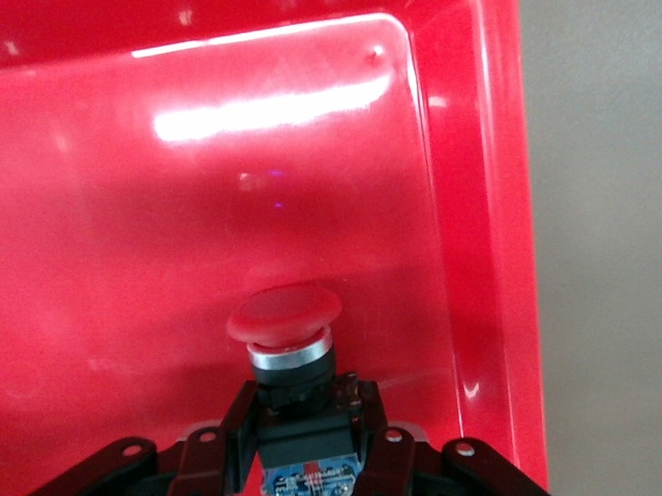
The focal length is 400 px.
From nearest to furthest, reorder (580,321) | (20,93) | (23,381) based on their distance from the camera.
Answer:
(20,93) → (23,381) → (580,321)

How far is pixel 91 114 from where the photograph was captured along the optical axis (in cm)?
13.8

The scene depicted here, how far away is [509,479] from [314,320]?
0.225ft

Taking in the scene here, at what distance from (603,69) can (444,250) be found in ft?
0.31

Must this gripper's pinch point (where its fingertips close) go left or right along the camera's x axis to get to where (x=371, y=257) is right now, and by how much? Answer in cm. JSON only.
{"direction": "right", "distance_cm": 2.5}

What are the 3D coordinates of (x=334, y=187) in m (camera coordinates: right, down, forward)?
(0.000, -0.025, 0.153)

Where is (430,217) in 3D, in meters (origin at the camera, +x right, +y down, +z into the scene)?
(0.038, -0.014, 0.159)

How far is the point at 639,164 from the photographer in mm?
167

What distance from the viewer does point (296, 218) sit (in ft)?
0.50

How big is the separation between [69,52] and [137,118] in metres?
0.03

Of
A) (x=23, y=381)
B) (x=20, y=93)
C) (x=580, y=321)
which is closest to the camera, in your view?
(x=20, y=93)

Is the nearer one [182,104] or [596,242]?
[182,104]

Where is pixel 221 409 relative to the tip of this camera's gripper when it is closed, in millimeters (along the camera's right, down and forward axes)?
(-37, 4, 5)

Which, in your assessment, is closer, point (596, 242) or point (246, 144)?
point (246, 144)

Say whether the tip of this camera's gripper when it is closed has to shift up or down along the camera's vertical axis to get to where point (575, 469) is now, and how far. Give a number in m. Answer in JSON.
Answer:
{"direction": "down", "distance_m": 0.047}

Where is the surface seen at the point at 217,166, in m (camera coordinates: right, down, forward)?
(-0.043, -0.031, 0.146)

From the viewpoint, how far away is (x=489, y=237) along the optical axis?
0.14 metres

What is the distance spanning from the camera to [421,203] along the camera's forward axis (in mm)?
158

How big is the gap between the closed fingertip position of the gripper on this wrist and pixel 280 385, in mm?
41

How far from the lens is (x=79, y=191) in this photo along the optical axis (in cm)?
14.3

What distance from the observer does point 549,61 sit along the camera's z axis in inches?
6.02

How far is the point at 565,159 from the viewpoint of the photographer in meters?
0.16

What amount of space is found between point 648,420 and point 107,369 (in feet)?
0.83

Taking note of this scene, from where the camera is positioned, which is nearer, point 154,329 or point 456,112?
point 456,112

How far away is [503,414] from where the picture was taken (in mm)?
155

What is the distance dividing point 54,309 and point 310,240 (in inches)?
3.99

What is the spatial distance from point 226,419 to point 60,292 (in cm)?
8.2
